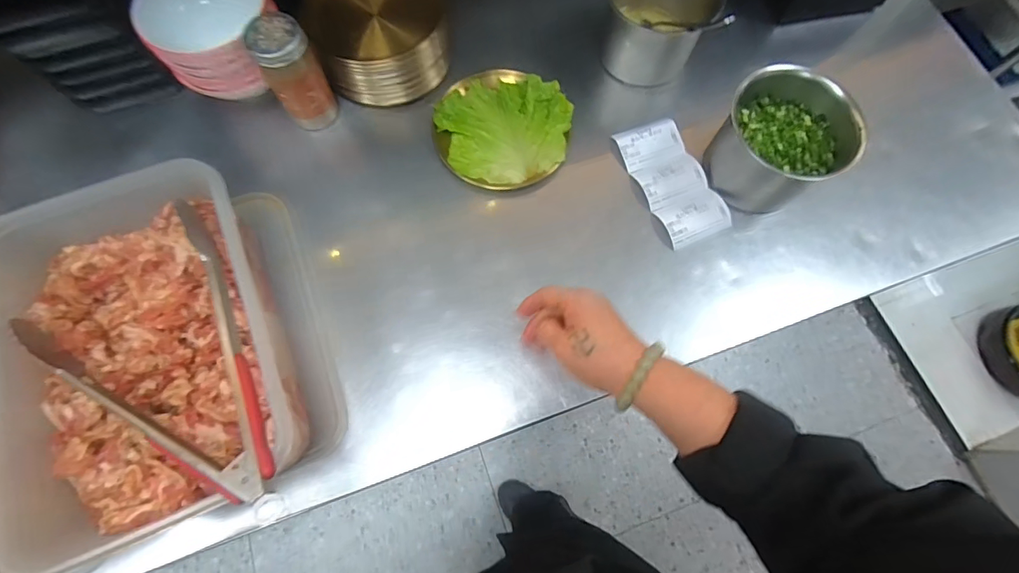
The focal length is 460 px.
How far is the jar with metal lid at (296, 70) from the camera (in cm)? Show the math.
Endpoints: (260, 15), (325, 128)
Real size ≈ 14.6 cm
Size in the image = sqrt((325 - 260)^2 + (128 - 15)^2) = 130 px
Distance from the camera = focal length * real size / size in the image = 460 * 14.6 / 130 = 51.7 cm
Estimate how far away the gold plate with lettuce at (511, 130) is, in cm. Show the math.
Endpoints: (432, 128), (571, 128)
Real size ≈ 16.8 cm
Size in the image = 571 - 432 = 139 px
Distance from the camera = focal length * real size / size in the image = 460 * 16.8 / 139 = 55.6 cm
